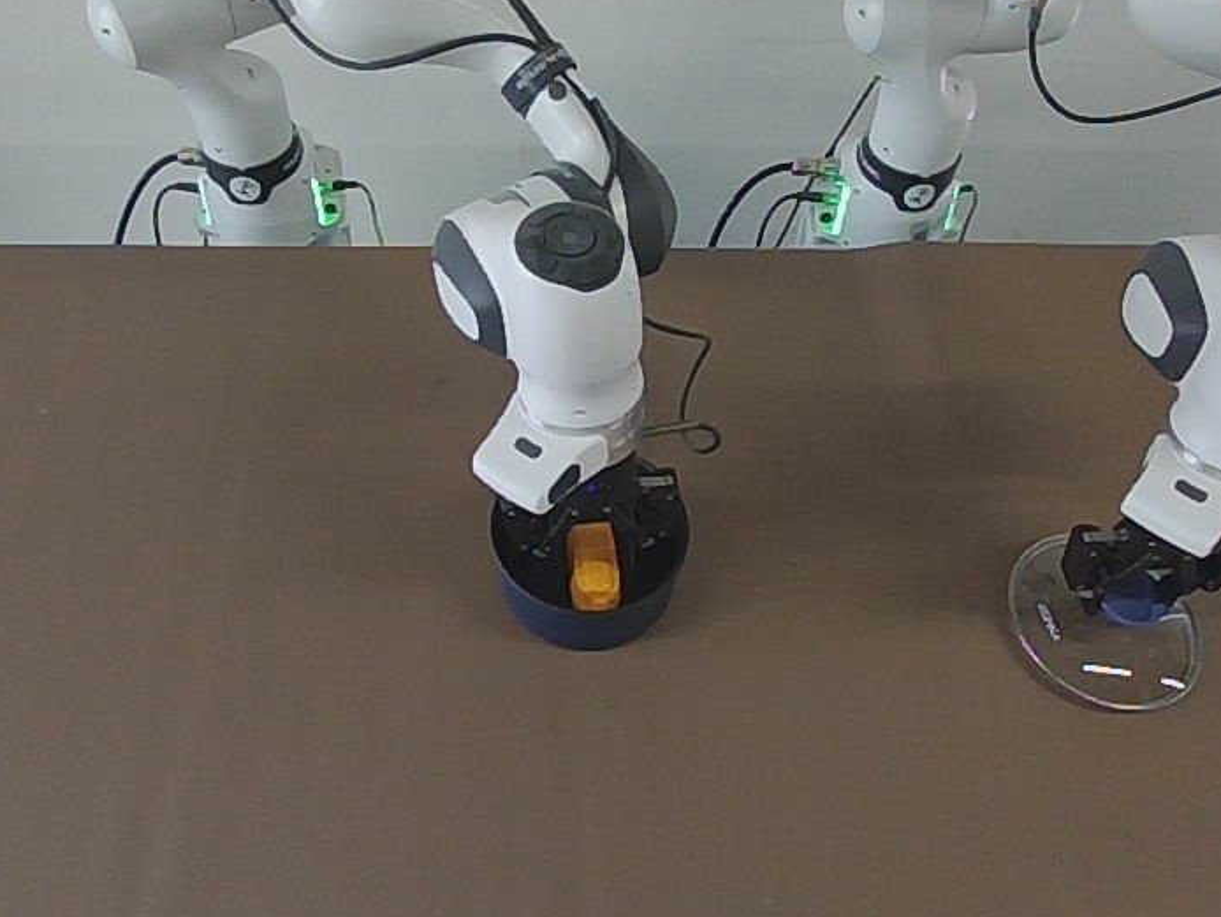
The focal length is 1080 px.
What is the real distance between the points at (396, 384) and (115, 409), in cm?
28.5
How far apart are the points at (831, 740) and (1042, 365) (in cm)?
49.6
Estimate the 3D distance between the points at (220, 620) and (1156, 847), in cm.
79.8
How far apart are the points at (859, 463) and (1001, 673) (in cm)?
24.1
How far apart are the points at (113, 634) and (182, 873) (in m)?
0.226
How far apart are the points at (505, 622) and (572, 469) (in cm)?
27.2
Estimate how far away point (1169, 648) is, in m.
0.951
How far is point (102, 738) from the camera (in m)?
0.896
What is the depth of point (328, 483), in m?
1.047
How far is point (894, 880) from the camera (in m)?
0.837
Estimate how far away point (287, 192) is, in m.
1.331
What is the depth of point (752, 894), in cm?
82.8
